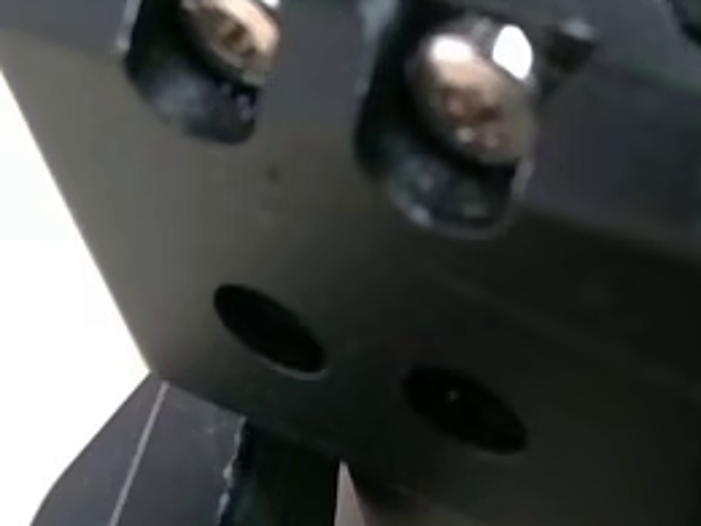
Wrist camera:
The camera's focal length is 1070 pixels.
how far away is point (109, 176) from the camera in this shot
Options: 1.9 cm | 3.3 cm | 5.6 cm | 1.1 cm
5.6 cm

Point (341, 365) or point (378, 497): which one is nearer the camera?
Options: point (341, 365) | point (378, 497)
point (341, 365)

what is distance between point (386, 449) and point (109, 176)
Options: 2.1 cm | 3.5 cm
2.1 cm

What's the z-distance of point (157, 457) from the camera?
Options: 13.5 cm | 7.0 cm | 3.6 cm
7.0 cm

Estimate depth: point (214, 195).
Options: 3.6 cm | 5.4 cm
5.4 cm

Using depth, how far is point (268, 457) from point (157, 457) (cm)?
0.7 cm.

